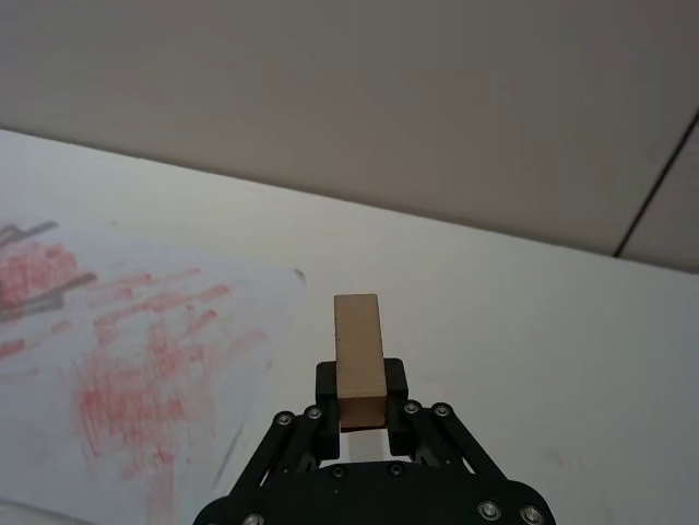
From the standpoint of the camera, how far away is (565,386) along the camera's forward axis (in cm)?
29.7

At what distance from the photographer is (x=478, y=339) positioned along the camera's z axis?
319 mm

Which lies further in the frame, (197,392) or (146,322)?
(146,322)

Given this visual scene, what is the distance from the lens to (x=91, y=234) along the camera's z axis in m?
0.37

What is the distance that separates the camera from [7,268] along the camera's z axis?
338mm

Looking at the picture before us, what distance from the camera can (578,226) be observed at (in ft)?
1.26

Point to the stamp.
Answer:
(358,357)

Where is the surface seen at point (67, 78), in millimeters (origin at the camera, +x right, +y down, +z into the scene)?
(-287, -186, 429)

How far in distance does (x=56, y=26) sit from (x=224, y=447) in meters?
0.41

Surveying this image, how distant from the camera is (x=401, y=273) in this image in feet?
1.17

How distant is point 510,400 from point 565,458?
0.04 meters

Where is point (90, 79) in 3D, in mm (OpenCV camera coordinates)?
(-259, -181, 420)

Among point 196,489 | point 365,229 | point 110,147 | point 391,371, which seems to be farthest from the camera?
point 110,147

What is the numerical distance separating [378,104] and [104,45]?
10.36 inches

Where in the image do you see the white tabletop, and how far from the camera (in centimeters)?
(523, 328), 32.6 centimeters

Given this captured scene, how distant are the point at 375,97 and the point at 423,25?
65 millimetres

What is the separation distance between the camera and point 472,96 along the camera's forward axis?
32.8 cm

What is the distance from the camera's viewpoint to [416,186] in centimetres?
39.8

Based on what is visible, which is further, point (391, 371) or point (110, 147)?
point (110, 147)
